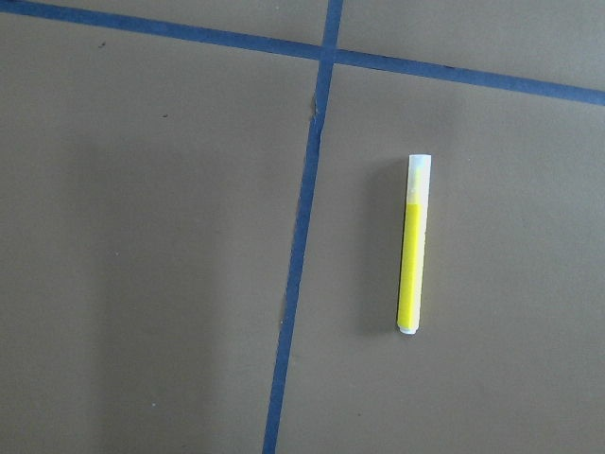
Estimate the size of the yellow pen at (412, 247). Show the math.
Actual size ≈ 13.4 cm
Edges: (406, 334), (420, 154)
Size in pixels = √((420 - 406)² + (334 - 154)²) = 181 px
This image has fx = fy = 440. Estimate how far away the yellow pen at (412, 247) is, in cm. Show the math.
Depth = focal length · actual size / size in pixels = 440 · 13.4 / 181 = 32.6 cm
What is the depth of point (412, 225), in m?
0.32
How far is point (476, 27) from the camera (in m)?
0.32
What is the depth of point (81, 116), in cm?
31.5
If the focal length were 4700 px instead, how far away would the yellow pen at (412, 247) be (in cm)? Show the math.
Depth = focal length · actual size / size in pixels = 4700 · 13.4 / 181 = 348.0 cm
